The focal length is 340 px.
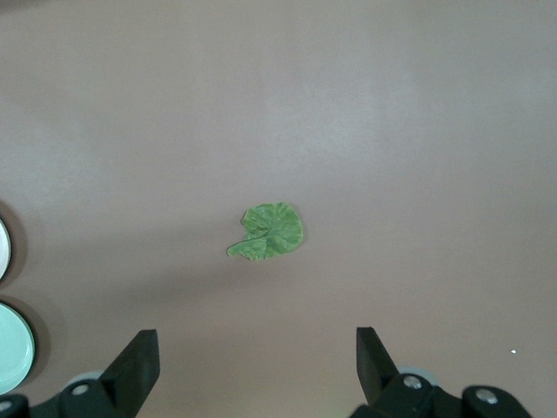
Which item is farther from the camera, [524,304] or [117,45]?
[524,304]

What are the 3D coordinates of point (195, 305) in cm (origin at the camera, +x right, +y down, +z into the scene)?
(-16.8, 18.7, 66.3)

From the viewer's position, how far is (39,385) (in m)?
0.681

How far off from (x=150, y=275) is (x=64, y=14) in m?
0.498

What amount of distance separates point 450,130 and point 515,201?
188mm

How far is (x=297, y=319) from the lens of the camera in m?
0.668

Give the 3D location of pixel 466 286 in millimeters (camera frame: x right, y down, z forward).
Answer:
(364, 149, 657)

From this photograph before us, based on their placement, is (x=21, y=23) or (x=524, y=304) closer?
(x=21, y=23)

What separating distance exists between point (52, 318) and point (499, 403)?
78.6 centimetres

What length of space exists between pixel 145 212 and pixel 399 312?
531 mm

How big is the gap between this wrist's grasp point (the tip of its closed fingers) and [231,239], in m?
0.492

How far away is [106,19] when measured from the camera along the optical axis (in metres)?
0.596

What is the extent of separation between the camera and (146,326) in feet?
2.189

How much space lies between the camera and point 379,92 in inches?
24.07

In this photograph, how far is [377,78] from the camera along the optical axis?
608mm

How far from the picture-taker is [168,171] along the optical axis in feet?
2.070

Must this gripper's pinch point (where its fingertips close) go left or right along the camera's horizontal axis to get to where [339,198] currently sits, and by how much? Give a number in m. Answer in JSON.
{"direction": "right", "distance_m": 0.123}

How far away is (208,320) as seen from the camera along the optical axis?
2.188ft

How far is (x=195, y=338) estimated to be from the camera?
0.671 meters

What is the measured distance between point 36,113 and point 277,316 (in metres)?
0.594

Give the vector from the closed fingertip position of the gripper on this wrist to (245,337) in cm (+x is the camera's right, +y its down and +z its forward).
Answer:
(-5.9, 19.4, 50.8)

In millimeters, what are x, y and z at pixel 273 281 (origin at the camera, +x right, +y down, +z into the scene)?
(-14, 139, 659)

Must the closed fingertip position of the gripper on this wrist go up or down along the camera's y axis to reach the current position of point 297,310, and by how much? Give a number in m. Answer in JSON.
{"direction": "down", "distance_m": 0.138}

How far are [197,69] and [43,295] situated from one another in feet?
1.746
